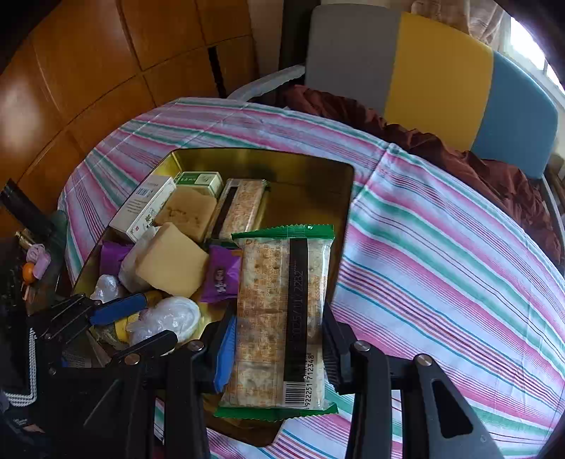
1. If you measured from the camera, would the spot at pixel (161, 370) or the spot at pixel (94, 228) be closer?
the spot at pixel (161, 370)
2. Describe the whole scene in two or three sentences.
A black gripper holds a clear pack with green edges over an open gold tin filled with small packages. The tin rests on a bed with a striped cover in pink, purple, green and white. Behind it are a grey, yellow and blue headboard and a brown ruffled cloth.
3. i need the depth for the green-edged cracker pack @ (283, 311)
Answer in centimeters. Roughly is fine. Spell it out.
ten centimetres
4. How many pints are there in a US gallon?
Eight pints
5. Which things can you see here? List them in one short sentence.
I can see a gold tin, a clear pack with green edges, small boxes, purple and clear wrapped items, tan blocks, a striped bedspread, a cushioned headboard and black gripper parts.
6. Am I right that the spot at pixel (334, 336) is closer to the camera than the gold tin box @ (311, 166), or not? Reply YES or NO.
YES
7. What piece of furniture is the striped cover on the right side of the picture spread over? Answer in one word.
Bed
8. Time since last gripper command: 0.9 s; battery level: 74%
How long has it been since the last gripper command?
It has been 0.9 s since the last gripper command.
